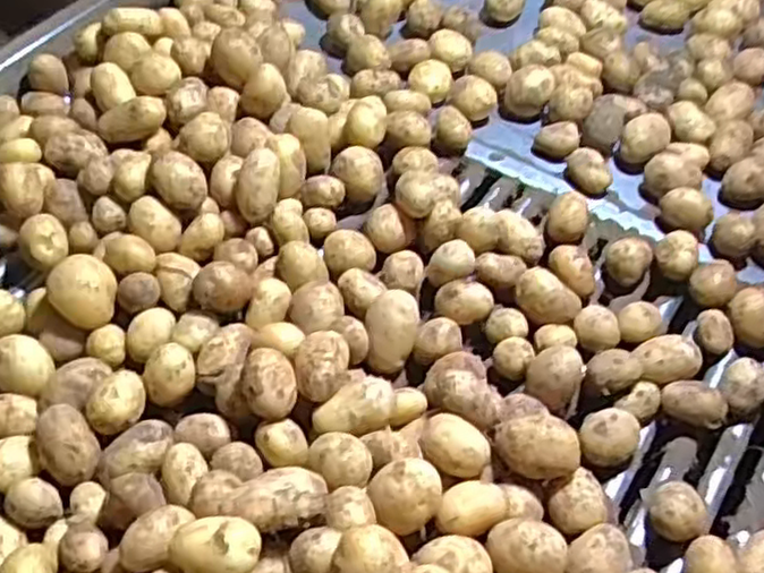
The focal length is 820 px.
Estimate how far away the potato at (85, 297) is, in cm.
64.8
